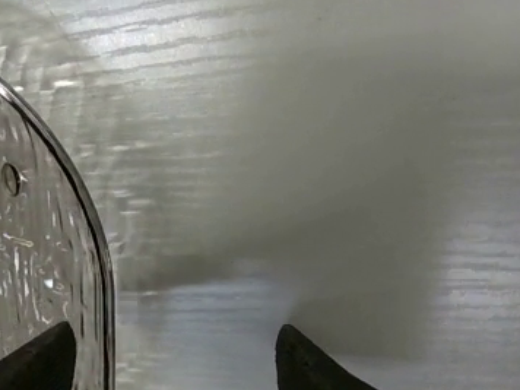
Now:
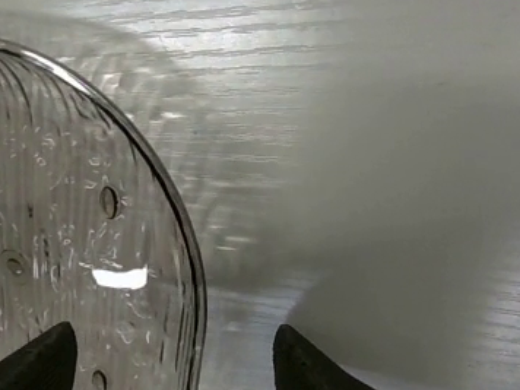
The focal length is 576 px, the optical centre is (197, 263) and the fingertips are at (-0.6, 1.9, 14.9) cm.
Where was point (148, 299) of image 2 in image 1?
[62, 273]
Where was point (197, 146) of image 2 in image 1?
[92, 111]
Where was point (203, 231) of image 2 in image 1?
[105, 197]
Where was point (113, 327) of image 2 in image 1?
[32, 308]
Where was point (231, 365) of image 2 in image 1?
[150, 330]
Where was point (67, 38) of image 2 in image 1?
out of view
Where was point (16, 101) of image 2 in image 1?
out of view
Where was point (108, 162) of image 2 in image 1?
[5, 139]
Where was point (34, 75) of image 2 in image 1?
out of view
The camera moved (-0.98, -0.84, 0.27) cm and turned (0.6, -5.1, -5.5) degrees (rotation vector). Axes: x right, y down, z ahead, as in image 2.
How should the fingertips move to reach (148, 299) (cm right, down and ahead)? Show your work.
Match in image 1: (62, 273)
Lens distortion: small
With the camera's turn undone = (62, 273) rotated by (-0.6, 5.1, 5.5) degrees = (114, 268)
Disparity in x = 114 − 148 = -34 px
Pixels from centre = 114 − 197 = -83 px
Depth = (focal length × move right − pixels from centre × move ahead) / disparity = (576 × (-0.98) − (-83) × 0.27) / (-34) = (-564.48 − (-22.41)) / (-34) = -542.07 / (-34) = 15.9 cm
Right of the camera = (x − centre x) × depth / focal length = (148 − 197) × 15.9 / 576 = -1.4 cm
Down from the camera = (y − centre y) × depth / focal length = (299 − 263) × 15.9 / 576 = 1.0 cm
Offset = (right, down, depth) − fingertips = (-1.4, 1.0, 15.9) − (-0.6, 1.9, 14.9) = (-0.8, -0.9, 1.0) cm
Is that point where the fingertips would close? maybe
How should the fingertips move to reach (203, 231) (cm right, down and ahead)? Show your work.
Match in image 1: (105, 197)
Lens distortion: small
With the camera's turn undone = (105, 197) rotated by (-0.6, 5.1, 5.5) degrees = (163, 198)
Disparity in x = 163 − 203 = -40 px
Pixels from centre = 163 − 197 = -34 px
Depth = (focal length × move right − pixels from centre × move ahead) / disparity = (576 × (-0.98) − (-34) × 0.27) / (-40) = (-564.48 − (-9.18)) / (-40) = -555.3 / (-40) = 13.9 cm
Right of the camera = (x − centre x) × depth / focal length = (203 − 197) × 13.9 / 576 = 0.1 cm
Down from the camera = (y − centre y) × depth / focal length = (231 − 263) × 13.9 / 576 = -0.8 cm
Offset = (right, down, depth) − fingertips = (0.1, -0.8, 13.9) − (-0.6, 1.9, 14.9) = (0.7, -2.7, -1.0) cm
Is that point where the fingertips would close? no
